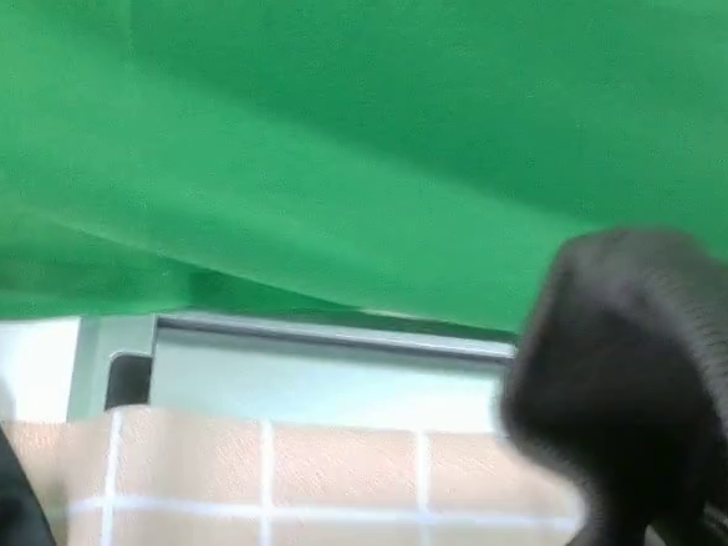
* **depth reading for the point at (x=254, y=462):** 32.2 cm
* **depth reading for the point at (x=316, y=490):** 32.6 cm
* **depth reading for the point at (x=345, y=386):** 34.0 cm
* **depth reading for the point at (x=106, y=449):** 30.9 cm
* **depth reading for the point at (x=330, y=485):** 32.8 cm
